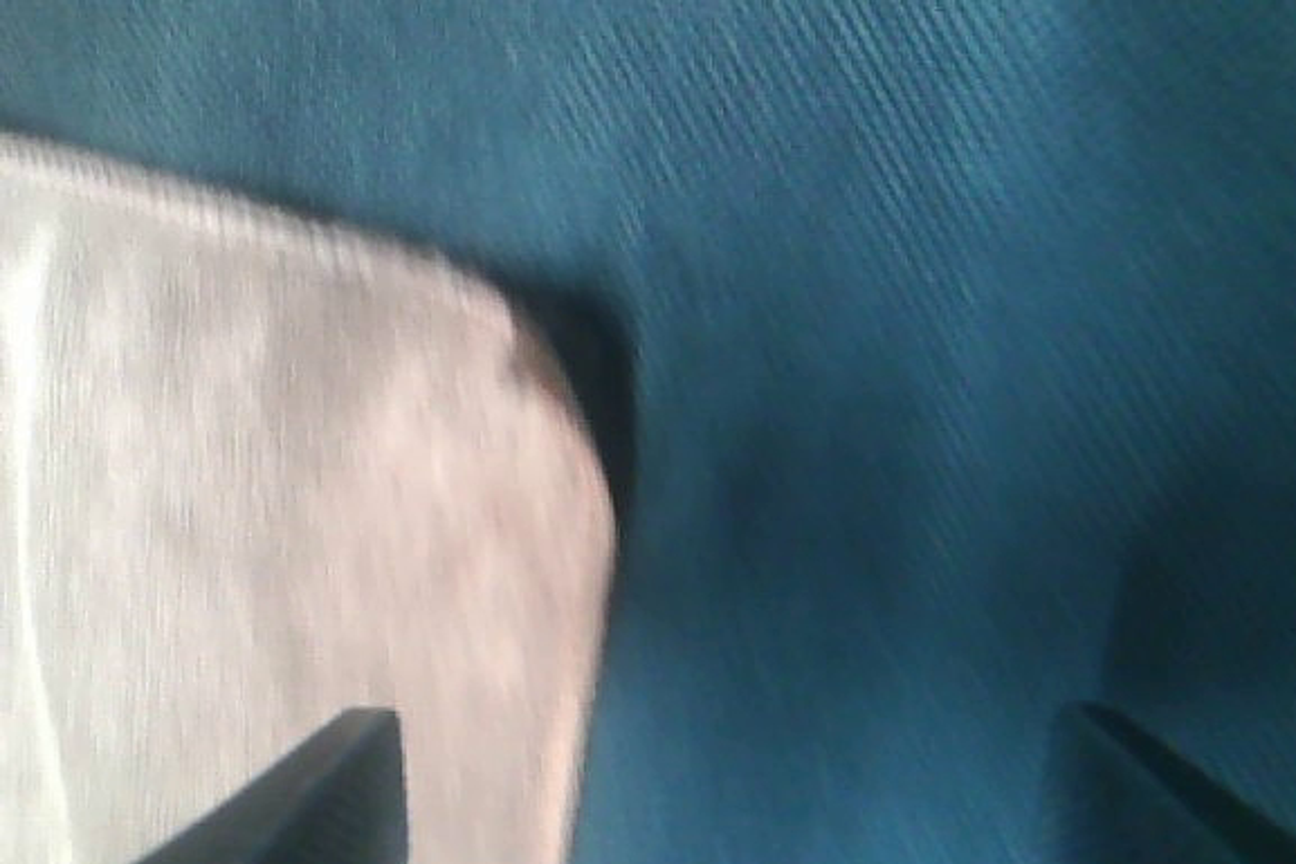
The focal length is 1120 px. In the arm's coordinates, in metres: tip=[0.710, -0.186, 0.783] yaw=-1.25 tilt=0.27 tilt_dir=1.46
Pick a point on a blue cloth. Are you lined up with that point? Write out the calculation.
Blue cloth: pixel (1061, 425)
Spot straight below the gripper: (772, 676)
Offset right in the image ≈ 0.034 m
Offset up in the image ≈ 0.035 m
Image right, in the arm's axes = (cos(yaw), sin(yaw)) = (cos(-1.25), sin(-1.25)) = (0.315, -0.949)
Image up, in the arm's axes = (-sin(yaw), cos(yaw)) = (0.949, 0.315)
Move = offset right * image right + offset up * image up = 0.034 * (0.315, -0.949) + 0.035 * (0.949, 0.315) = (0.044, -0.021) m
Target = tip + move = (0.710, -0.186) + (0.044, -0.021) = (0.754, -0.207) m
Distance to move = sqrt(0.044^2 + (-0.021)^2) = 0.049 m
Lined up (within 0.02 m)? 0.049 >= 0.02, so no
